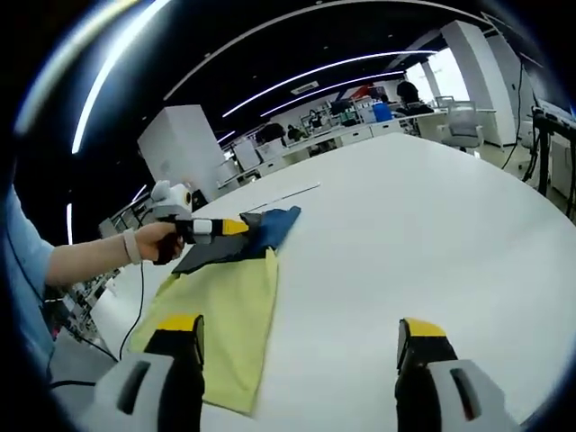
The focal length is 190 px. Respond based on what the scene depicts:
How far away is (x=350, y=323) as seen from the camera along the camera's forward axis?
14.8cm

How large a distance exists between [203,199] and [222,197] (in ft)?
5.46

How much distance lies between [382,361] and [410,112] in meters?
2.78

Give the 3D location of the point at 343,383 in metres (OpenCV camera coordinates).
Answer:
(0.033, 0.112, 0.103)

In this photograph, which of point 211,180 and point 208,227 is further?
point 211,180

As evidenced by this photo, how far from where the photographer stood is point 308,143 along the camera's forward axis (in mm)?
2577

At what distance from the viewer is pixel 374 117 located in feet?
6.96

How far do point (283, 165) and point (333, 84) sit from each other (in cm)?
484.7

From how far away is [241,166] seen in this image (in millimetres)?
2456

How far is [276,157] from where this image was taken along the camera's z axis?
2319 mm

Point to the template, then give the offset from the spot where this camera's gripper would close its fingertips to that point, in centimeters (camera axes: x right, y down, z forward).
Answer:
[224,315], offset (-10.5, 5.3, 8.6)

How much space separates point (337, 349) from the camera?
0.430ft

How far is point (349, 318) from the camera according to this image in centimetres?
15.3

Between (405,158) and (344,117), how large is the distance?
212.43 inches

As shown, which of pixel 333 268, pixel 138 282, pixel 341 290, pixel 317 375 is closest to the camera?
pixel 317 375

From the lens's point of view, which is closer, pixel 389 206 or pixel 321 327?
pixel 321 327

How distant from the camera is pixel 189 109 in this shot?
2.43 metres

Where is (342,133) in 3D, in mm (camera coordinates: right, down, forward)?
(555, -1217, 2095)

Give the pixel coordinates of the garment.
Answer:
(243, 238)
